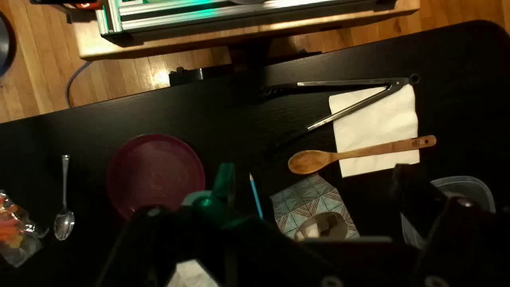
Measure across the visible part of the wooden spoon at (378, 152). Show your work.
Physical span ≈ 28.9 cm
Opposite edges: (288, 164), (429, 146)
Apparent span = √((429 - 288)² + (164 - 146)²) = 142 px
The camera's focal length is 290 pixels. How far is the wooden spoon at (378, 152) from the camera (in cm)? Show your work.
Depth = focal length · physical span / apparent span = 290 · 28.9 / 142 = 59.0 cm
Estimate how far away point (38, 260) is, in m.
0.594
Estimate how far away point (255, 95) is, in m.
0.578
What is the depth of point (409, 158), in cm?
59.5
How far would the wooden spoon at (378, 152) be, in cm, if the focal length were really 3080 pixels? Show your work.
Depth = focal length · physical span / apparent span = 3080 · 28.9 / 142 = 626.8 cm
